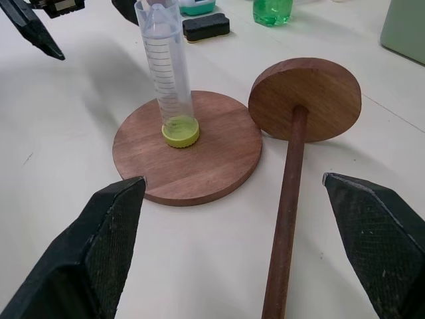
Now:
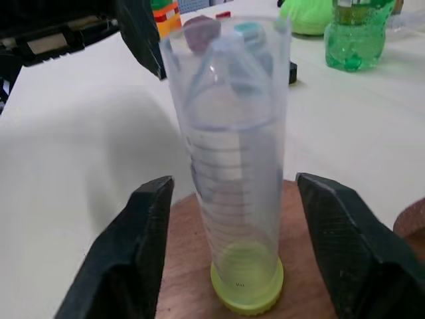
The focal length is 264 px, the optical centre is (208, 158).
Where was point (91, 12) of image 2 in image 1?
out of view
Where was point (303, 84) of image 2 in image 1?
[235, 35]
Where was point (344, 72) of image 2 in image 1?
[266, 26]
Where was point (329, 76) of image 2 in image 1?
[254, 30]
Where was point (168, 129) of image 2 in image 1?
[133, 65]
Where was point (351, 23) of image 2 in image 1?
out of view
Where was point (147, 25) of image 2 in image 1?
out of view
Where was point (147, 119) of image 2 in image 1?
[116, 58]
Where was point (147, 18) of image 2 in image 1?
out of view
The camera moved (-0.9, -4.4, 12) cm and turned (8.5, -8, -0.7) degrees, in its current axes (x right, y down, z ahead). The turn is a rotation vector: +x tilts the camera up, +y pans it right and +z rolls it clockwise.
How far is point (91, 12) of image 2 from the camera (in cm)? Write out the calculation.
Match in image 1: out of view, so can't triangulate
Depth by eye ~ 14.0 cm
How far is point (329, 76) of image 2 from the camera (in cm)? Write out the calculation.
Match in image 1: (254, 30)
Lens distortion: small
With the camera's turn undone = (254, 30) rotated by (-8.5, 8, 0.7) degrees = (291, 73)
Disparity in x = 291 - 329 = -38 px
Pixels from centre = 291 - 208 = 83 px
Depth = (focal length * move right - pixels from centre * move ahead) / disparity = (264 * (-0.9) - 83 * 12) / (-38) = (-237.6 - 996) / (-38) = -1233.6 / (-38) = 32.5 cm
